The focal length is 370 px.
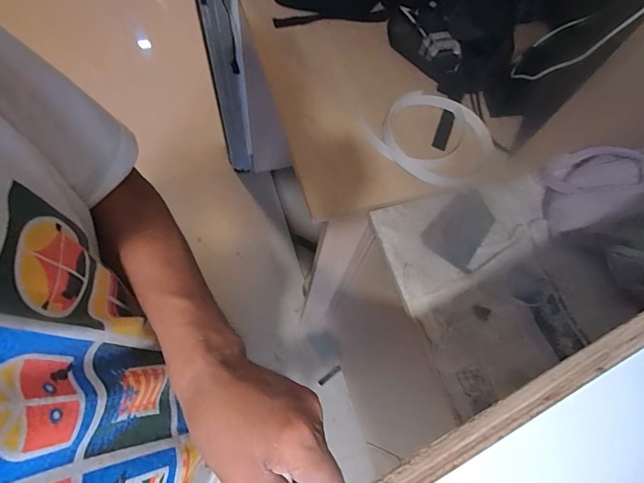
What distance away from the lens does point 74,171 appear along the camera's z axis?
27.0 centimetres

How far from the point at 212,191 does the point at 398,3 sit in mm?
1061

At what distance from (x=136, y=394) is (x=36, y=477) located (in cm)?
7.1

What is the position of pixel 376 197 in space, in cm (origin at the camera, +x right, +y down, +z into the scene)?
(8.5, -6.9, 56.6)

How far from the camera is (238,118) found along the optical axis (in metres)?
1.238

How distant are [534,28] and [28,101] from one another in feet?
2.933

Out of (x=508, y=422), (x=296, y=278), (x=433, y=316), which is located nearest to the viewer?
(x=508, y=422)

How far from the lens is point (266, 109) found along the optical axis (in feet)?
4.085

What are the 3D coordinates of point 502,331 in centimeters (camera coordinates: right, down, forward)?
(24.8, 12.4, 50.3)

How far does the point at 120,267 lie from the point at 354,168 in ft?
1.245

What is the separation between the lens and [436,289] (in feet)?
1.674

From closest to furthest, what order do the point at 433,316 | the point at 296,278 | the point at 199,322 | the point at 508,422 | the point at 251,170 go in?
the point at 508,422 → the point at 199,322 → the point at 433,316 → the point at 296,278 → the point at 251,170

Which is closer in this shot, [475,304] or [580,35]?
[475,304]

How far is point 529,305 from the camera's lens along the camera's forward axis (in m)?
0.518

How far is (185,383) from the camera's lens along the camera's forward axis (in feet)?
0.812

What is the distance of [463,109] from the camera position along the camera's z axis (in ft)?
2.051

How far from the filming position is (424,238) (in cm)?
55.3

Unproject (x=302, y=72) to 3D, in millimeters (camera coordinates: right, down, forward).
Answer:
(-36, -312, 676)

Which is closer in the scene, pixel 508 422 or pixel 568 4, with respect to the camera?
pixel 508 422

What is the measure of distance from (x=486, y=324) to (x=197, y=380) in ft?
1.325

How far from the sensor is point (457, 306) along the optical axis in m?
0.501

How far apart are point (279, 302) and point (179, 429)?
3.531 feet

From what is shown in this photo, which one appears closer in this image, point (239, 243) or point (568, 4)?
point (568, 4)
